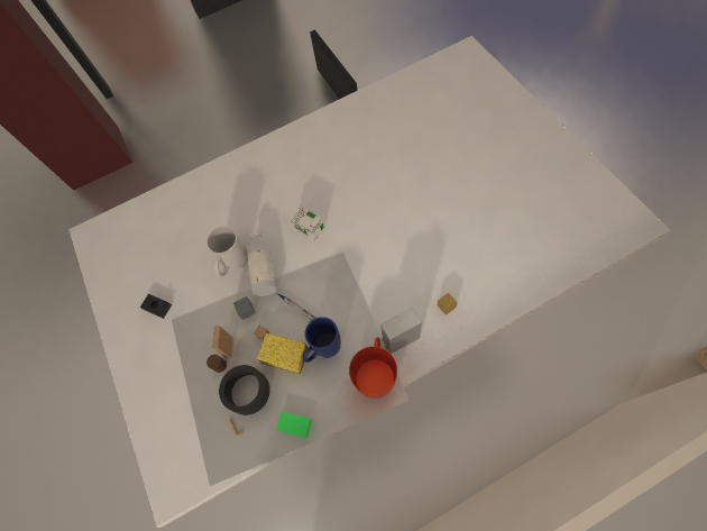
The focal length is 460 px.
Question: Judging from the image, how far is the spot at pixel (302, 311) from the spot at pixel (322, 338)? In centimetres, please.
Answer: approximately 8.2 cm

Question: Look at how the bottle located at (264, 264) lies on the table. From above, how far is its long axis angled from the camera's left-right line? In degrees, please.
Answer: approximately 78 degrees

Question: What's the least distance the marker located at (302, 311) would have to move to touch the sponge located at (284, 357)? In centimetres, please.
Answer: approximately 5.5 cm

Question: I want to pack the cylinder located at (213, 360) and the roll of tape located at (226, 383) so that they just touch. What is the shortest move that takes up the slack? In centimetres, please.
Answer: approximately 2.9 cm

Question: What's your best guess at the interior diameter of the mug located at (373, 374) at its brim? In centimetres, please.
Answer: approximately 9.7 cm

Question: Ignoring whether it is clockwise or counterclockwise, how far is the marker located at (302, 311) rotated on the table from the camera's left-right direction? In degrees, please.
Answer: approximately 36 degrees

